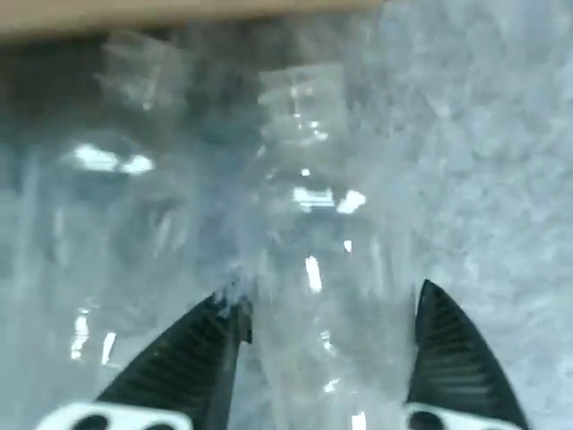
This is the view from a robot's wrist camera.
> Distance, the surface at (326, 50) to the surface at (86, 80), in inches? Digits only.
2.6
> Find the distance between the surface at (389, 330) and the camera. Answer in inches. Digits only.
5.2
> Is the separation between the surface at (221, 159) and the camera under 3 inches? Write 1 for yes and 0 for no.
0
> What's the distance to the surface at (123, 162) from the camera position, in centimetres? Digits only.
11.8
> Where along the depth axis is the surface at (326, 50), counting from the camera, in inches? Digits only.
4.2
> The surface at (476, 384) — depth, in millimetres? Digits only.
85
